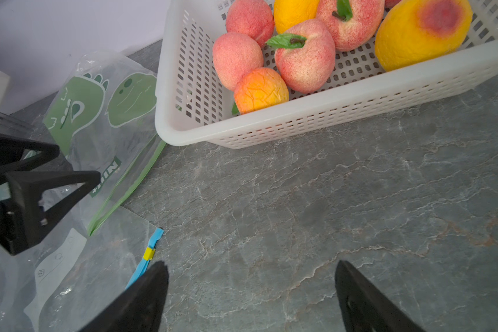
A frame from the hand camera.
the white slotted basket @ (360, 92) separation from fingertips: 12.9 centimetres
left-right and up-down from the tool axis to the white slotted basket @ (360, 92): right: 7.5 centimetres and up: 6.8 centimetres
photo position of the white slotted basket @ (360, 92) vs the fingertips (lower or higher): higher
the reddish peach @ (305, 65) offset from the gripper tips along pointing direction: 16.9 centimetres
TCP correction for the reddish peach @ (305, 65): right: 5.8 centimetres and up: 8.2 centimetres
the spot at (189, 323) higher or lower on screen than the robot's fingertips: lower
